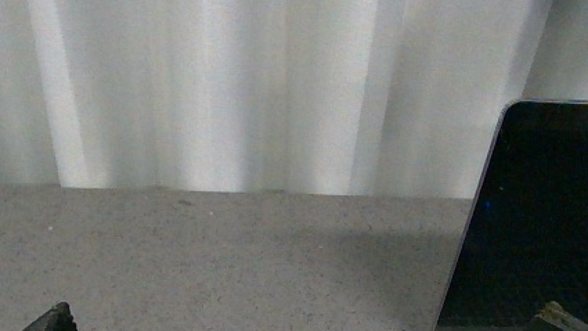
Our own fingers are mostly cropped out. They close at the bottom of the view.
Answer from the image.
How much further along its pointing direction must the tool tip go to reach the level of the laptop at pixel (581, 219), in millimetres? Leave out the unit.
230
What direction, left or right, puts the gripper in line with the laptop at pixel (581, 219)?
right
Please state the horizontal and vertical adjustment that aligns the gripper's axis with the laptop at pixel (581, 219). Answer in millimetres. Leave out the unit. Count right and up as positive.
208, -117
